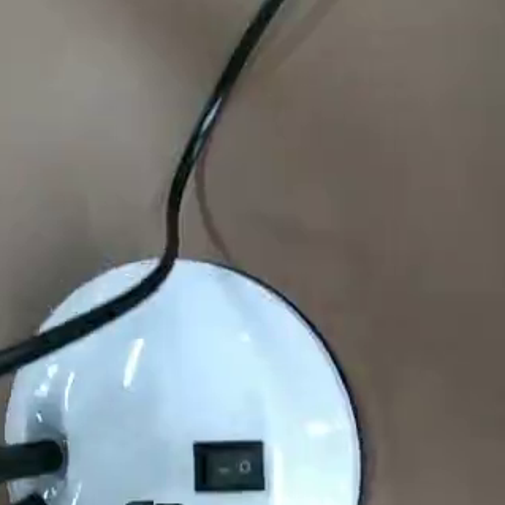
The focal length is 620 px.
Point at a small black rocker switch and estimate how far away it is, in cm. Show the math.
Position in the image: (227, 467)
Opposite edges: (196, 468), (264, 465)
Apparent size = √((264 − 196)² + (468 − 465)²) = 68 px
Physical size ≈ 2.2 cm
Depth = focal length × physical size / apparent size = 620 × 2.2 / 68 = 20.1 cm
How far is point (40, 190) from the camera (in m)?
0.257
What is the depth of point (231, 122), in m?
0.222
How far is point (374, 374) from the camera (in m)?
0.195
